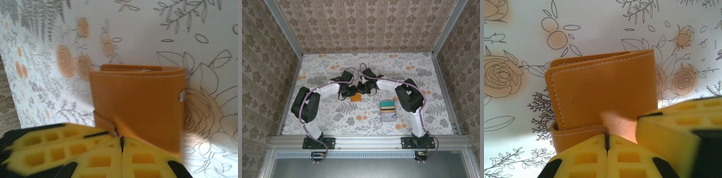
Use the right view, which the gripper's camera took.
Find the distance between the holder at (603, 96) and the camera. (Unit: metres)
0.091 metres, roughly.
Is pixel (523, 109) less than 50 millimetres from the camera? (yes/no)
No.
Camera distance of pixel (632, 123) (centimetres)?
Estimated at 10.2 centimetres.
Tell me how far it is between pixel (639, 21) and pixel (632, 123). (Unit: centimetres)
They're about 7.6 centimetres apart.
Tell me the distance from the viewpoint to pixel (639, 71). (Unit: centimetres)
Around 9.7 centimetres.
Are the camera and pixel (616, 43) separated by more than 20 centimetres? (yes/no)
No.
